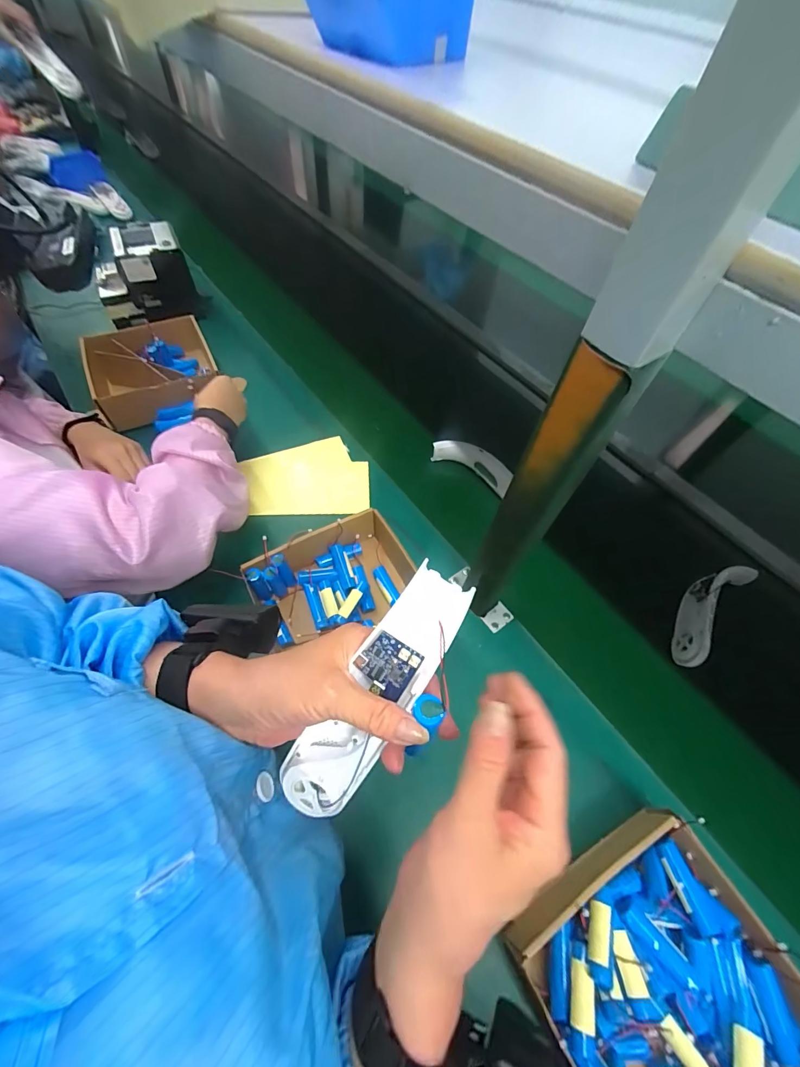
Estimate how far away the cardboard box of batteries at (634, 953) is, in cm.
32.3
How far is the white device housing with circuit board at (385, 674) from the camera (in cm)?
25.8
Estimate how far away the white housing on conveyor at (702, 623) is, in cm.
53.2
